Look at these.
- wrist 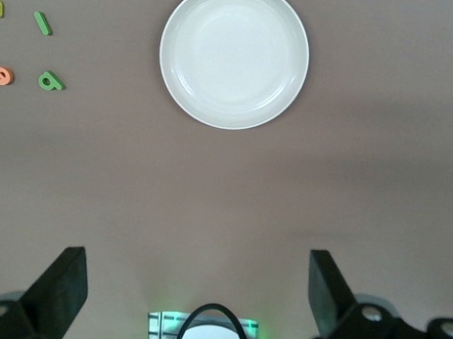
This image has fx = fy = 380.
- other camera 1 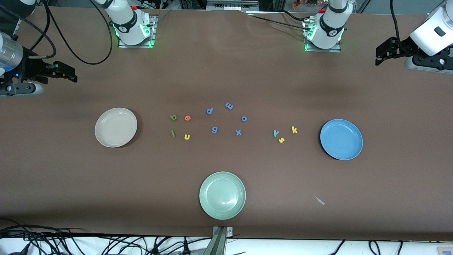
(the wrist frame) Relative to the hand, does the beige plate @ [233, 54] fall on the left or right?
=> Right
